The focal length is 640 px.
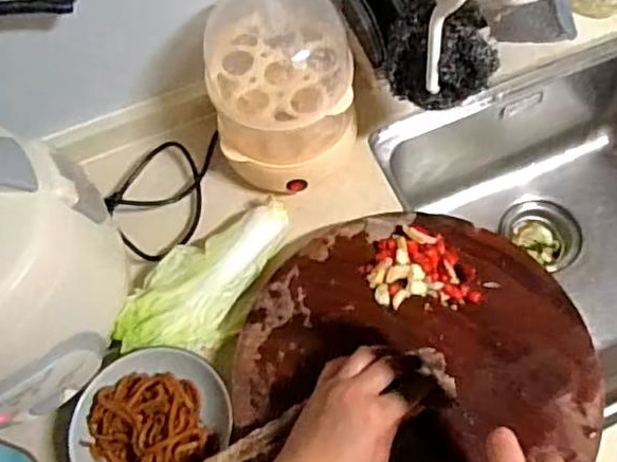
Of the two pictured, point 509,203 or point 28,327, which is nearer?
point 28,327

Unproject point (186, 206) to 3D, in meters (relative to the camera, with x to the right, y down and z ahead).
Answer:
(-0.132, -0.027, 0.709)

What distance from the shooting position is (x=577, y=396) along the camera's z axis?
55.0 centimetres

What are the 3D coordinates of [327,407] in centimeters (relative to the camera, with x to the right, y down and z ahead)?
(1.5, 13.3, 48.6)

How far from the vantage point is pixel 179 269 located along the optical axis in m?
0.64

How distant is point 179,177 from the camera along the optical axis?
720 mm

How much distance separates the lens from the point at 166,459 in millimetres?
542

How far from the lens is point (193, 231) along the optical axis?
0.69 meters

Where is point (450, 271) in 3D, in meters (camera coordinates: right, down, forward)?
(0.134, 0.037, 0.596)

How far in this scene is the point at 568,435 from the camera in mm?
538

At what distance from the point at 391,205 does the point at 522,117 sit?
11.65 inches

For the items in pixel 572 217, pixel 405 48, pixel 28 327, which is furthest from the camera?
pixel 572 217

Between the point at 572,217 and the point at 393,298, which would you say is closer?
the point at 393,298

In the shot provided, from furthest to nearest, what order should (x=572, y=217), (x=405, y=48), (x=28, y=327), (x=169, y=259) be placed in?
1. (x=572, y=217)
2. (x=169, y=259)
3. (x=405, y=48)
4. (x=28, y=327)

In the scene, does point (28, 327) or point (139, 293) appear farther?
point (139, 293)

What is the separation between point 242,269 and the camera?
634 mm

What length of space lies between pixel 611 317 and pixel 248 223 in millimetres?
510

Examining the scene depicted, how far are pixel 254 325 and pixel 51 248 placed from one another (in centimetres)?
19.2

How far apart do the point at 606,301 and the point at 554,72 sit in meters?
0.31

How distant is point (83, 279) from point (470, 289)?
0.34m

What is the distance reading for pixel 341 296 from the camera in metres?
0.60

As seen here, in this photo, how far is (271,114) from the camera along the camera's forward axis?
0.62m

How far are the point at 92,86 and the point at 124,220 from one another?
147 millimetres
